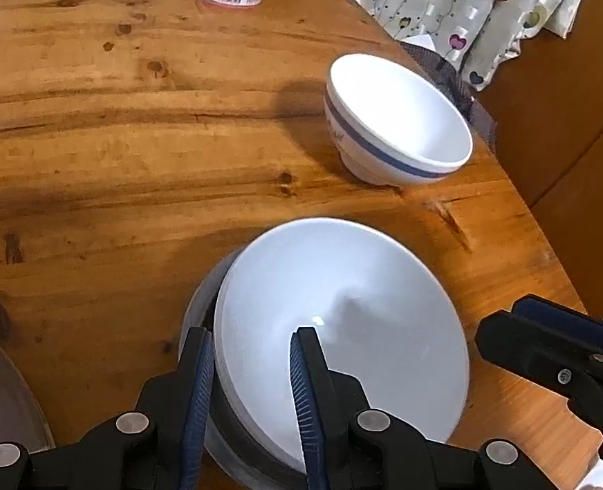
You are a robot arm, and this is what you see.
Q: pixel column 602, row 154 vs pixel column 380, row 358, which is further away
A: pixel column 602, row 154
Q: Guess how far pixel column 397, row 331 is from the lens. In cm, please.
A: 18.9
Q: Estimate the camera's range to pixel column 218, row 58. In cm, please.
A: 32.9
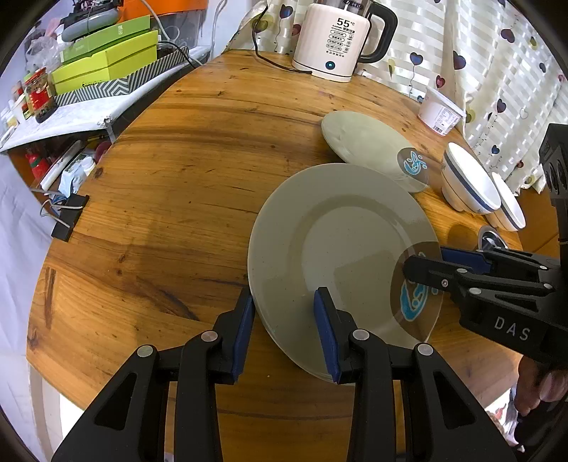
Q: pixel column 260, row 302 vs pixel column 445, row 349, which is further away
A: pixel column 445, row 349
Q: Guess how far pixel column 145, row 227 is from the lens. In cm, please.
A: 14.5
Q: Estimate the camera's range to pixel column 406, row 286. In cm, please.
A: 13.8
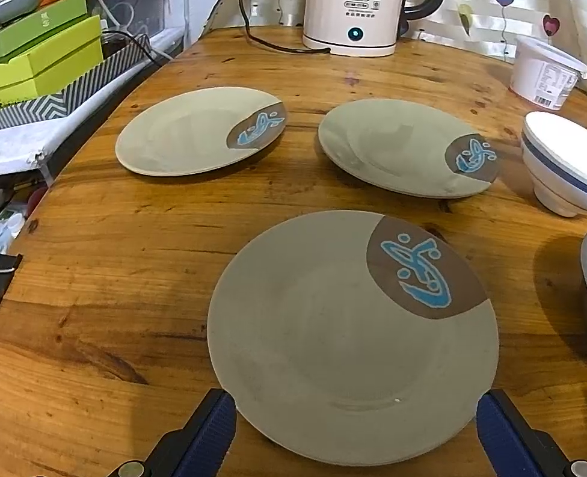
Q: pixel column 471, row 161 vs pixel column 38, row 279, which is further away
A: pixel column 471, row 161
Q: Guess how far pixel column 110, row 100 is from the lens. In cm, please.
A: 47.4
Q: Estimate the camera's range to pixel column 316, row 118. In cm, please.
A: 34.0
